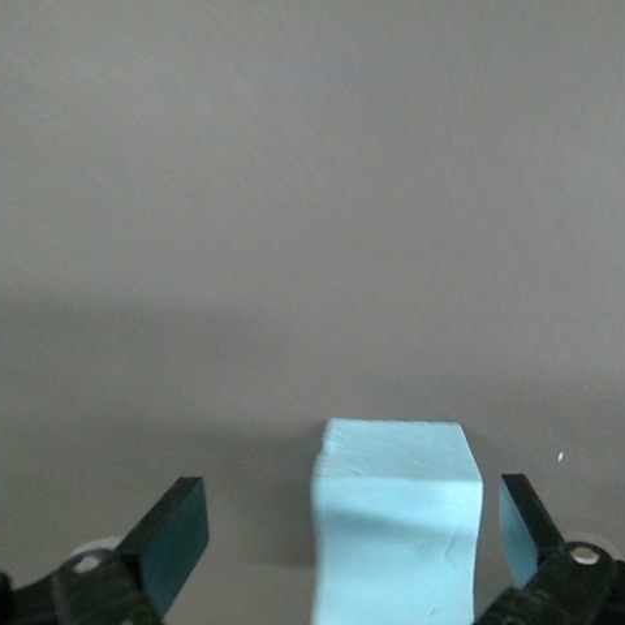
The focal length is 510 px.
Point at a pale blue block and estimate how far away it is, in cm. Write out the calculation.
Position in the image: (396, 488)
Edge pixels: (314, 522), (478, 522)
Size in pixels = 478 - 314 = 164 px
Real size ~ 5.9 cm
Depth = focal length * real size / size in pixels = 510 * 5.9 / 164 = 18.3 cm
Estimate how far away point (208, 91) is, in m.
0.203
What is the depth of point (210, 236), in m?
0.212
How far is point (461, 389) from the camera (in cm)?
22.7
